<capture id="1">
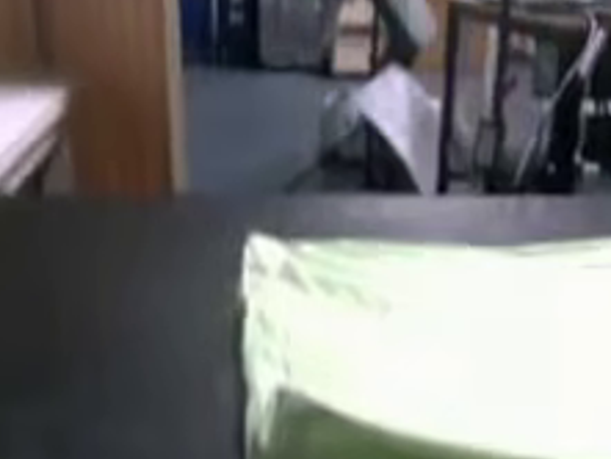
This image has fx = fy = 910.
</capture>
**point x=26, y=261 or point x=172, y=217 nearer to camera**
point x=26, y=261

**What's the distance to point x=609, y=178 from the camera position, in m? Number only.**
3.81

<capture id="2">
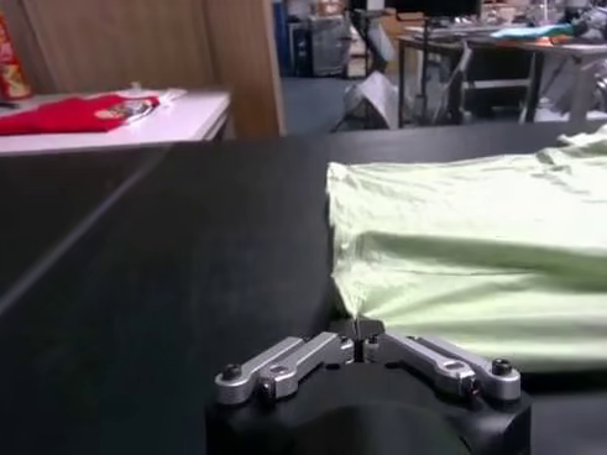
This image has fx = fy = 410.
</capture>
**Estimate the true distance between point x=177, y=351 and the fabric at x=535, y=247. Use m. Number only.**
0.26

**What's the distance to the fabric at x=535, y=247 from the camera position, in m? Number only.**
0.28

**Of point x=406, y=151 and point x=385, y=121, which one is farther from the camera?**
point x=385, y=121

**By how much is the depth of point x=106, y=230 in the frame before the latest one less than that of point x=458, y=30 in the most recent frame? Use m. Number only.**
2.16

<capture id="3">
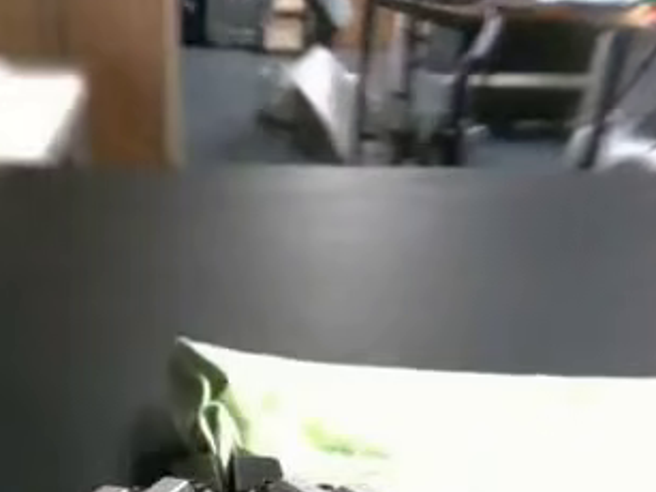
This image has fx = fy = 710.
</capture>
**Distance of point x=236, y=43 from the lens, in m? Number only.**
6.20

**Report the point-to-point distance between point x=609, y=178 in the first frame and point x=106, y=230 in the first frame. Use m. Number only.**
3.55

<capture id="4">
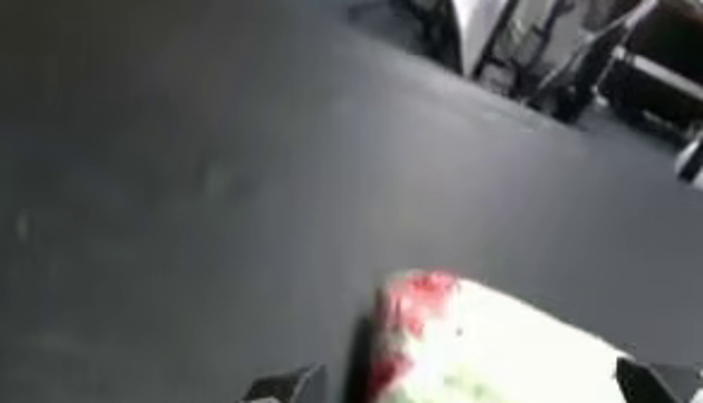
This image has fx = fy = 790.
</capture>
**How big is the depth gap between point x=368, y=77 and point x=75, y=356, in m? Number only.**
0.27

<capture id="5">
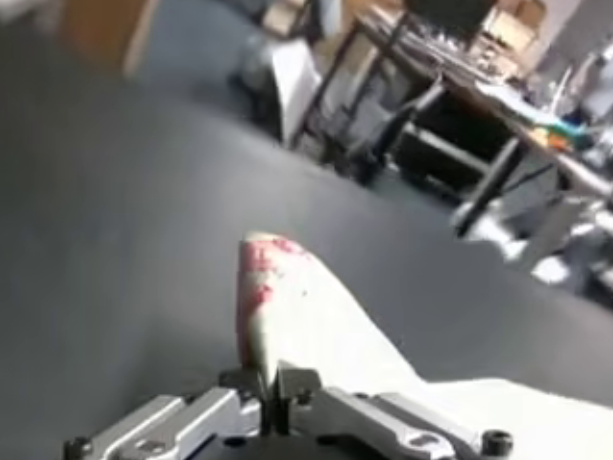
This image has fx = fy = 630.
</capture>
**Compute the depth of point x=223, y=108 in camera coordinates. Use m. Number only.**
3.37

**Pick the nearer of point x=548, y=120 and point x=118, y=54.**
point x=118, y=54

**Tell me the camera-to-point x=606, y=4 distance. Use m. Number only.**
7.47

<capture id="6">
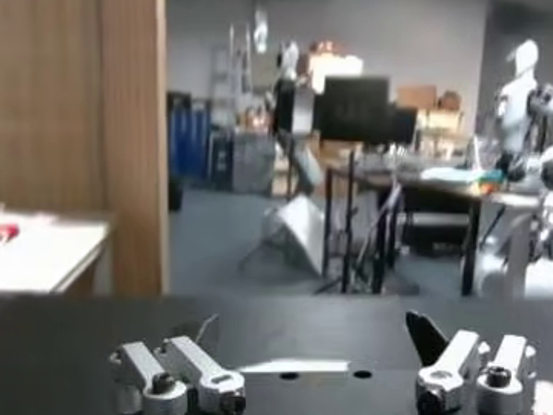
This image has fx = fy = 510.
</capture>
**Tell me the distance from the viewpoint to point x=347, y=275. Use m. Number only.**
2.54

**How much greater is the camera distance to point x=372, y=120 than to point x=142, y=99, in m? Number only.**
1.19

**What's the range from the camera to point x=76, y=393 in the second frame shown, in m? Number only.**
0.24

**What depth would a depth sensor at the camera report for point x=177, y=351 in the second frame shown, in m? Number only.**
0.26

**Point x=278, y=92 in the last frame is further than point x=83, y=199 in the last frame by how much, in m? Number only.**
1.76

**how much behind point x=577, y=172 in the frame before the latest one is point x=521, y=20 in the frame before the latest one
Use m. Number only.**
5.29

